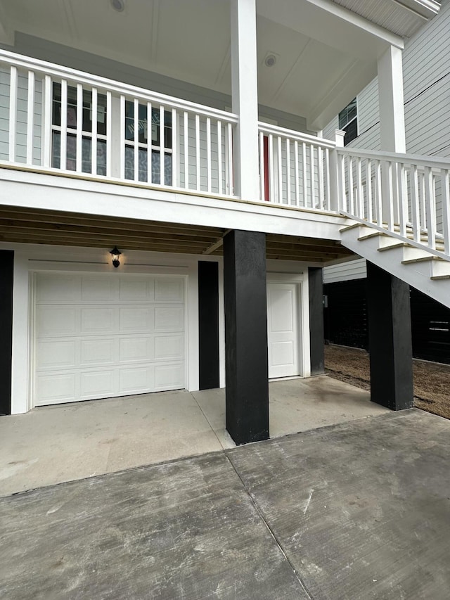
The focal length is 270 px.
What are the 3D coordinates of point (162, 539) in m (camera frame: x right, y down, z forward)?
(-0.39, 1.51, 1.71)

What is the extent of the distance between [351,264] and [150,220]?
766 cm

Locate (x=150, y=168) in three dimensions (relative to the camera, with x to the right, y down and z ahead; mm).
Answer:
(-746, -1310, 2703)

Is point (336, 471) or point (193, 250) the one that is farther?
point (193, 250)

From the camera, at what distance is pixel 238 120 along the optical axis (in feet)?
9.66

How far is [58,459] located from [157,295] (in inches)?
102

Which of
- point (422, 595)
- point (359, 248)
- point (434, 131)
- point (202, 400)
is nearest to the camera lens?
point (422, 595)

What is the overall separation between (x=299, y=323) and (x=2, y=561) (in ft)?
16.4

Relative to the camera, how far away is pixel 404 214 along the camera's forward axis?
2896 mm

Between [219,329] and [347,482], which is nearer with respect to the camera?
[347,482]

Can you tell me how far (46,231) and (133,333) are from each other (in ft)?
6.27

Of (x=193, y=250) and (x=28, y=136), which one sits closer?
(x=28, y=136)

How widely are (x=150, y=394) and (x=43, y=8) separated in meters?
5.53

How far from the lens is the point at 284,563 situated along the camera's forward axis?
154 cm

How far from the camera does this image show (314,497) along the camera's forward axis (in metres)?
2.04

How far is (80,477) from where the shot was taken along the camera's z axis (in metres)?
2.34

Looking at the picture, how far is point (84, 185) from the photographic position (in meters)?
2.43

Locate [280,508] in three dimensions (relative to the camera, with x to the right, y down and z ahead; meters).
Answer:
(0.40, 1.50, 1.94)

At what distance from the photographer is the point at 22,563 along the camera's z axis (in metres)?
1.57

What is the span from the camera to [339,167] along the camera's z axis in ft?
11.6

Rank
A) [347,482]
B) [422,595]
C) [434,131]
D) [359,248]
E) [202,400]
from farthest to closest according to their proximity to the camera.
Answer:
1. [434,131]
2. [202,400]
3. [359,248]
4. [347,482]
5. [422,595]

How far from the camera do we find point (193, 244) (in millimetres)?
3941

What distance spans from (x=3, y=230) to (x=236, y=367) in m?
3.18
